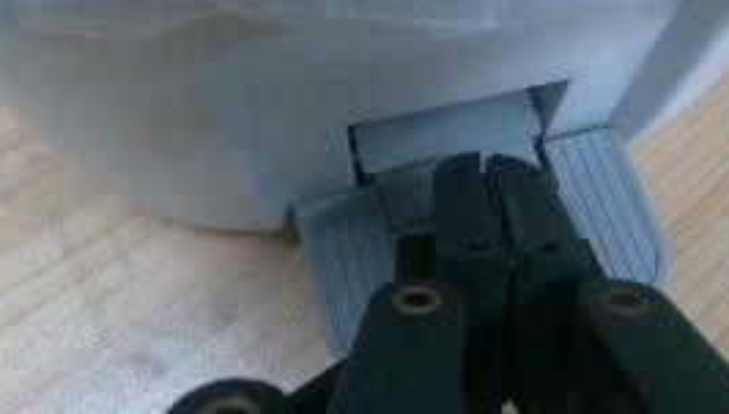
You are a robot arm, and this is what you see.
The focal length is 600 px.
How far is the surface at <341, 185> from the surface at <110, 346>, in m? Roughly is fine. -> Approx. 0.06m
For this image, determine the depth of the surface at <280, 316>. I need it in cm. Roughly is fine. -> Approx. 12cm
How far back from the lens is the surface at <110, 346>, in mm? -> Approx. 120mm
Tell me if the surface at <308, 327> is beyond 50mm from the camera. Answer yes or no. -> Yes
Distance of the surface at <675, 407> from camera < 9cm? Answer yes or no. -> Yes
